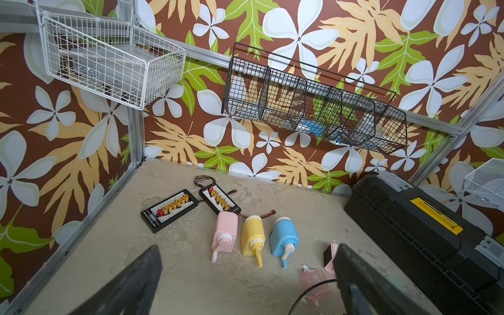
Query: In this image, is the pink sharpener located at (226, 224) less than 20 cm from the tips of the fingers? Return JSON.
Result: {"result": false}
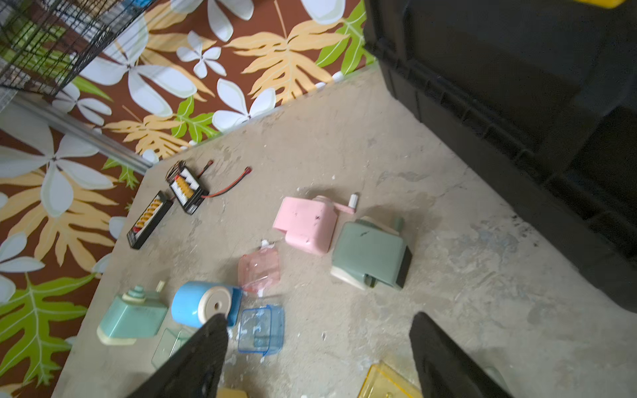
Query: In this image, is the grey-green sharpener located at (372, 254) less than 30 cm from the tips of the fingers? Return JSON.
Result: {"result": true}
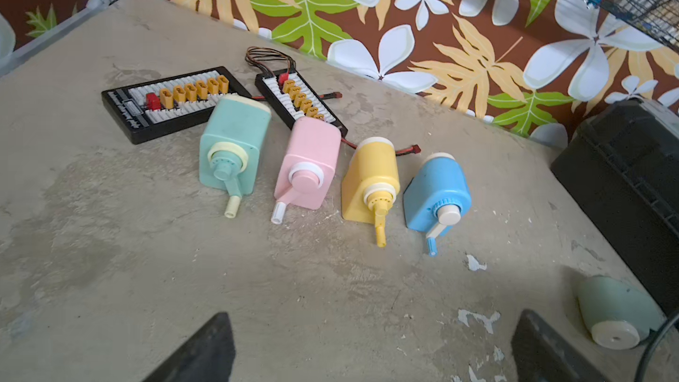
Query: In this image, is the pink sharpener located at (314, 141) less than 40 cm from the tips of the fingers? Return JSON.
Result: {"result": true}
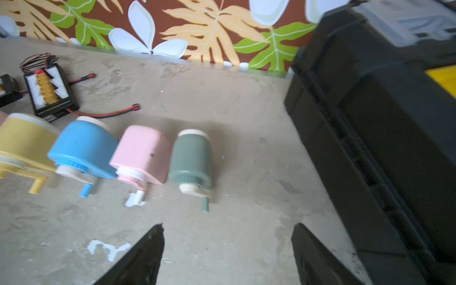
Query: In this image, is the pink sharpener located at (141, 157) less than 35 cm from the tips of the fingers? Return JSON.
Result: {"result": true}
